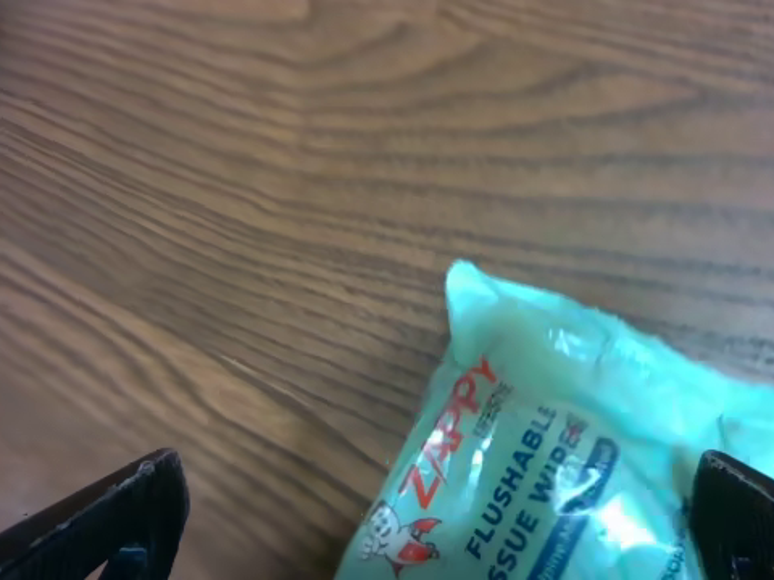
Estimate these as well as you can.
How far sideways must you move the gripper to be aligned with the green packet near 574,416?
right 28 millimeters

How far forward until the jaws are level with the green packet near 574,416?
12 millimeters

